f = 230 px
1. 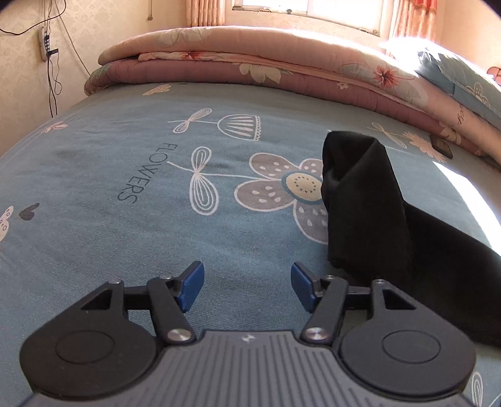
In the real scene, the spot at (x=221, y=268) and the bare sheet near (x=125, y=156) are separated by 242 mm, point to point.
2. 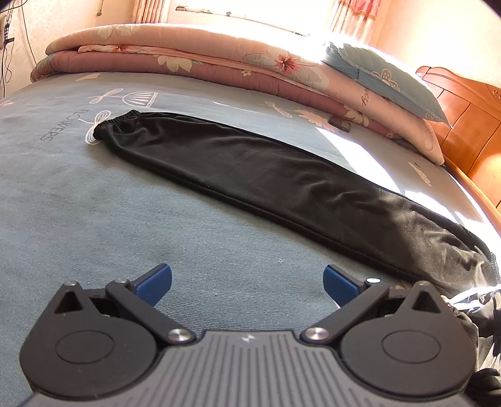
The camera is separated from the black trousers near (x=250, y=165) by 329 mm.
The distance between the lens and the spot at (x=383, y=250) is 269 mm.
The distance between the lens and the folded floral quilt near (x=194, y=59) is 665 mm.
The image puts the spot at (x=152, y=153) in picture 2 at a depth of 287 mm.
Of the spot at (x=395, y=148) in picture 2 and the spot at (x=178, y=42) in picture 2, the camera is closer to the spot at (x=178, y=42) in picture 2.
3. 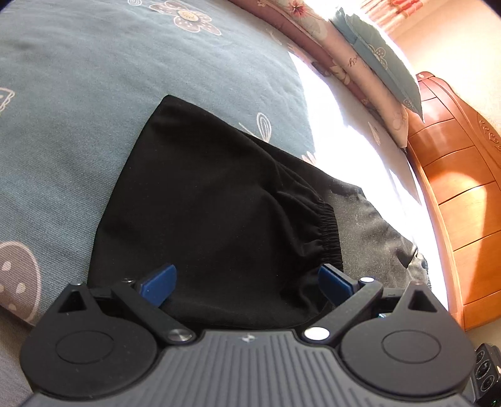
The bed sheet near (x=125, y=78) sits 210 mm from the camera.
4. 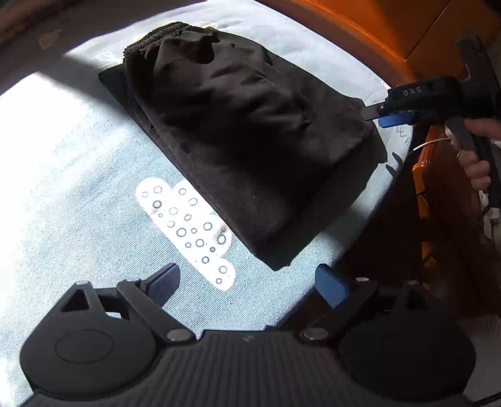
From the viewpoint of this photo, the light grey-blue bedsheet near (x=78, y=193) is 218 mm away.
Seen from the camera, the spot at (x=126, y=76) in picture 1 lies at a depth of 646 mm.
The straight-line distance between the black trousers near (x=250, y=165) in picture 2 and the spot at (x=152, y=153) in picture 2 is 137 mm.
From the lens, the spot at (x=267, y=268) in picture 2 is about 203 mm away.
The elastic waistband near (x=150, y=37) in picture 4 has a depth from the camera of 241 mm.
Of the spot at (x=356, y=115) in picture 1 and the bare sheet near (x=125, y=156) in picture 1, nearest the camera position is the bare sheet near (x=125, y=156) in picture 1.
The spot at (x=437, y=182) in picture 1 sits 348 mm from the camera.
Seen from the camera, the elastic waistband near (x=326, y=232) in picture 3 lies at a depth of 238 mm.
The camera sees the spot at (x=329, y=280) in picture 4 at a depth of 112 mm.
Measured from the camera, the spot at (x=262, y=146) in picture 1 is 356 mm away.
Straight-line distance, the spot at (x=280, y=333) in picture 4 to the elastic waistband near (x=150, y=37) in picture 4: 366 mm.
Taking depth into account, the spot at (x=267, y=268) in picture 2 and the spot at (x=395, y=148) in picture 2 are 836 mm apart.
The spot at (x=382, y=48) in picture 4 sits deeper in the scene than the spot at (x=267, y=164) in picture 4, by 113 mm.
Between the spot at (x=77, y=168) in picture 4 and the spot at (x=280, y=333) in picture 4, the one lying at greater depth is the spot at (x=77, y=168) in picture 4.
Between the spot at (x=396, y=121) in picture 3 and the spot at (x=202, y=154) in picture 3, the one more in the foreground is the spot at (x=202, y=154) in picture 3.
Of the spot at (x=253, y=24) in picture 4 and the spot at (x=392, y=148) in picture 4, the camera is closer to the spot at (x=392, y=148) in picture 4.
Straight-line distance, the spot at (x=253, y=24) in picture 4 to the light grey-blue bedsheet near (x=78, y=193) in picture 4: 479 mm.
